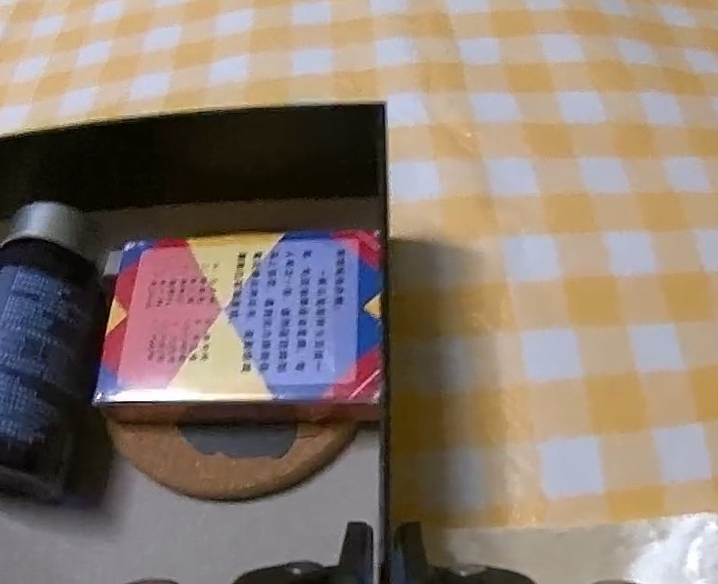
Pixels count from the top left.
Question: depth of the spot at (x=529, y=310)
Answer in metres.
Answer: 0.241 metres.

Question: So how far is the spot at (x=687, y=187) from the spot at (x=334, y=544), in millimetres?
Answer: 202 millimetres.

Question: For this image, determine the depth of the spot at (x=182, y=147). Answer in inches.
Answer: 8.8 inches.

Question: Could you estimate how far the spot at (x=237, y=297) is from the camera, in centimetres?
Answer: 21.7 centimetres.

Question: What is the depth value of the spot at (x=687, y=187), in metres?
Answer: 0.267 metres.

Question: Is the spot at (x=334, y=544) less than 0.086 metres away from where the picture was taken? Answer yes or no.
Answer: No.

